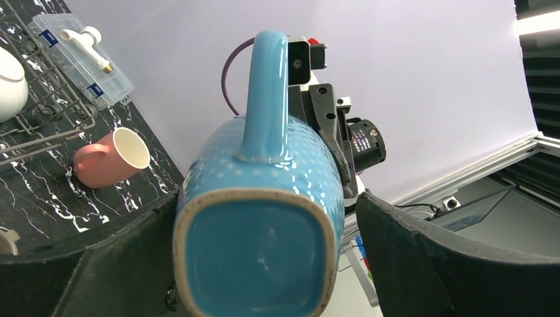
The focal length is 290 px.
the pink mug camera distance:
46.3 cm
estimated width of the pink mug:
7.8 cm
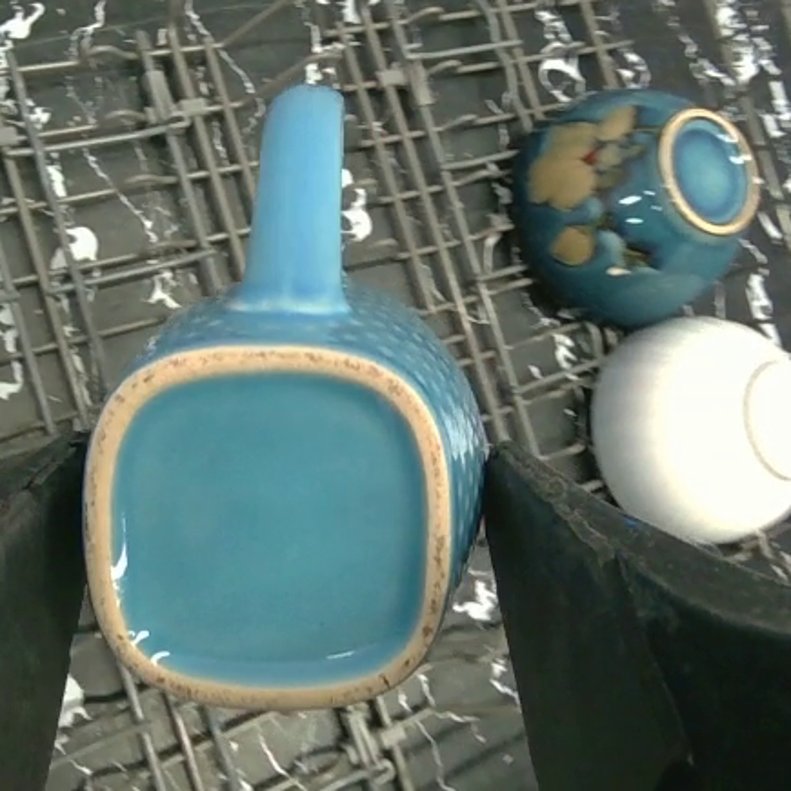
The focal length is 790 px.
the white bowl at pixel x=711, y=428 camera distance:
35.4 cm
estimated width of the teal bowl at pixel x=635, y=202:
11.4 cm
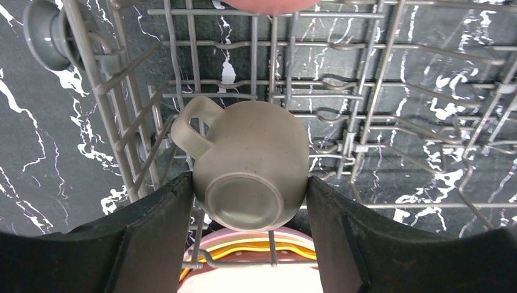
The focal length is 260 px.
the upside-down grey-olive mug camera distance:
12.2 cm
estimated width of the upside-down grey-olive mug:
5.9 cm
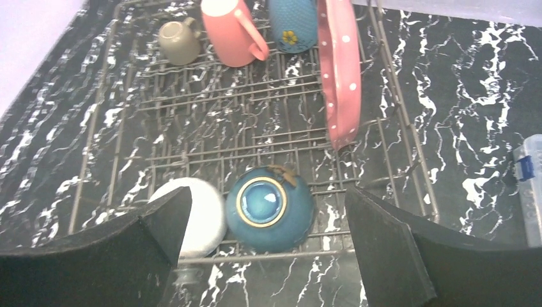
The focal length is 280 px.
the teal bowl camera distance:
32.2 cm
